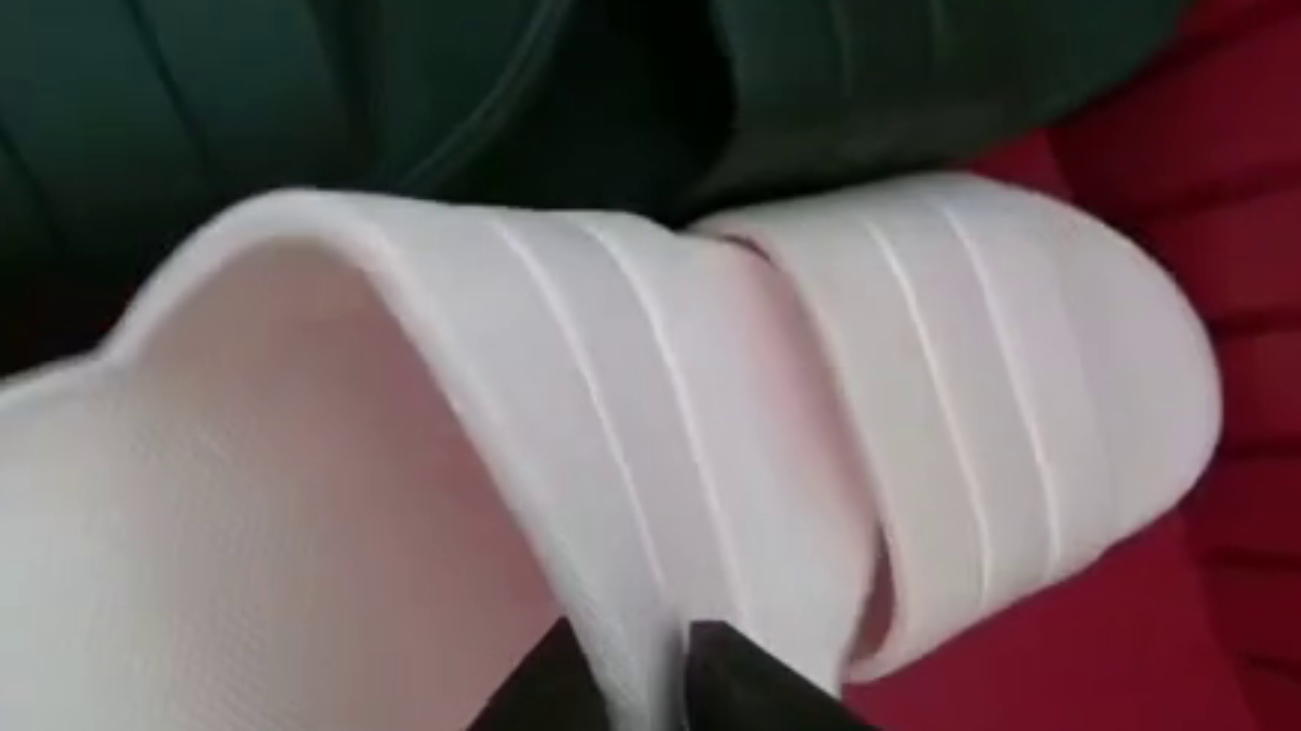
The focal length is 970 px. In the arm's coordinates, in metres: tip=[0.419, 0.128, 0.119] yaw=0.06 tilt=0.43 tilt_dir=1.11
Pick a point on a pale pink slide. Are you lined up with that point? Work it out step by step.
Pale pink slide: pixel (198, 562)
Spot straight below the gripper: (584, 621)
Error right in the picture ~ -0.053 m
Error up in the picture ~ 0.009 m
Picture right, in the arm's axes = (cos(yaw), sin(yaw)) = (cos(0.06), sin(0.06)) = (0.998, 0.060)
Picture up, in the arm's axes = (-sin(yaw), cos(yaw)) = (-0.060, 0.998)
Move = error right * picture right + error up * picture up = -0.053 * (0.998, 0.060) + 0.009 * (-0.060, 0.998) = (-0.053, 0.006) m
Target = tip + move = (0.419, 0.128) + (-0.053, 0.006) = (0.366, 0.134) m
Distance to move = sqrt((-0.053)**2 + 0.006**2) = 0.053 m
Lined up (within 0.02 m)? 0.053 >= 0.02, so no
